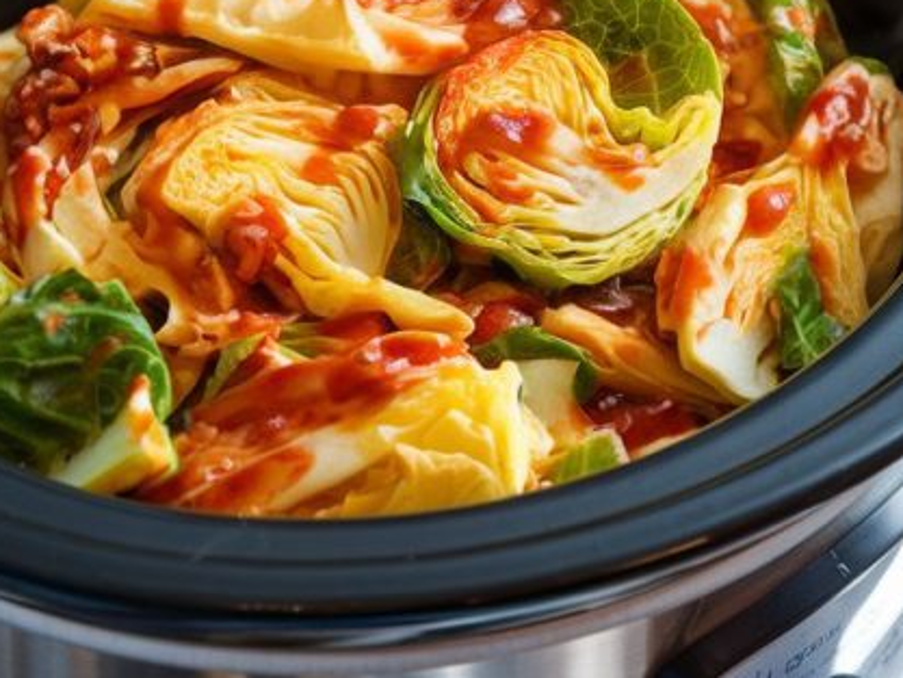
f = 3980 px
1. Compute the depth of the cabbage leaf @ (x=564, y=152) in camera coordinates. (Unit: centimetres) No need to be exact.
90 cm
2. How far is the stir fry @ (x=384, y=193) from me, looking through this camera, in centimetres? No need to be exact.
91 cm
